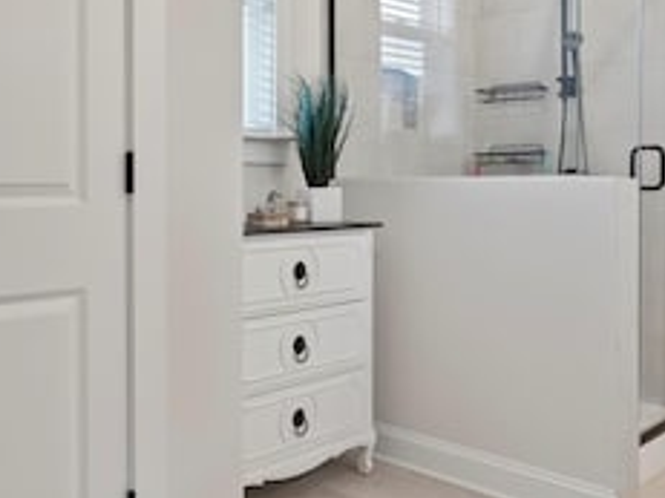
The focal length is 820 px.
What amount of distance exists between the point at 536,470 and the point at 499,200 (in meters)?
0.85

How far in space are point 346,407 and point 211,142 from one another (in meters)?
1.29

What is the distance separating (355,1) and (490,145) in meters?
0.78

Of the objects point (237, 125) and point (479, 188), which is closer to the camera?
point (237, 125)

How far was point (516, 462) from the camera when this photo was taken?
2.83m

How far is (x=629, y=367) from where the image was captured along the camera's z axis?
271cm

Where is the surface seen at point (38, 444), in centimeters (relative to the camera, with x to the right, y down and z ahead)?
(-57, 38, 154)

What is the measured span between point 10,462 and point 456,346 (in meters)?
1.77

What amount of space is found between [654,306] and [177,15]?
2231 millimetres

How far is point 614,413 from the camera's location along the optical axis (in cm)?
264

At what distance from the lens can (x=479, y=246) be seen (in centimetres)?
288

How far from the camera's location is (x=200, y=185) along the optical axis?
1830mm

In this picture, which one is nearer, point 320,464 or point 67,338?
point 67,338

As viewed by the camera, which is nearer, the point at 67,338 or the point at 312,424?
the point at 67,338

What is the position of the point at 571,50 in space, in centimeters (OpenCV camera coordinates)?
(80, -70, 298)

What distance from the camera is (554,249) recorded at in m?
2.73

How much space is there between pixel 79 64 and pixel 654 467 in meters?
2.53

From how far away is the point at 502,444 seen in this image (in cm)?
286

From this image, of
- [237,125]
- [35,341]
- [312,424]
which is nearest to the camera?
[35,341]

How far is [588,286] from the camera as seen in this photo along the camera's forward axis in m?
2.66

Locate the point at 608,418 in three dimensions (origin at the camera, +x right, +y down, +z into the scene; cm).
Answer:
(78, 48, 264)

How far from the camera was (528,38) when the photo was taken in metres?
3.01

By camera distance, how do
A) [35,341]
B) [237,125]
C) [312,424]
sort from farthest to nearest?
[312,424] → [237,125] → [35,341]
